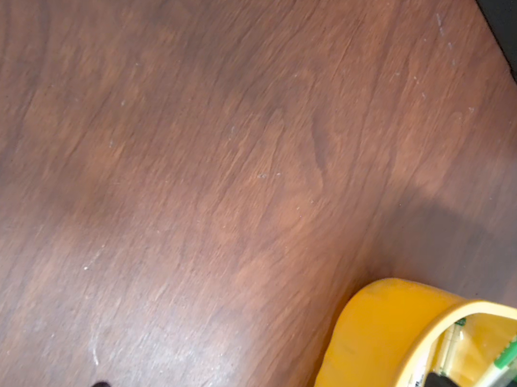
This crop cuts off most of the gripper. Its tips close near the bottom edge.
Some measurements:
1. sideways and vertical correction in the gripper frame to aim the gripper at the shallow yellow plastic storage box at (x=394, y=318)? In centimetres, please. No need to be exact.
right by 6 cm / down by 4 cm
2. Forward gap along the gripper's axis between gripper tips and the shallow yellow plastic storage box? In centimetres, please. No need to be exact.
approximately 6 cm
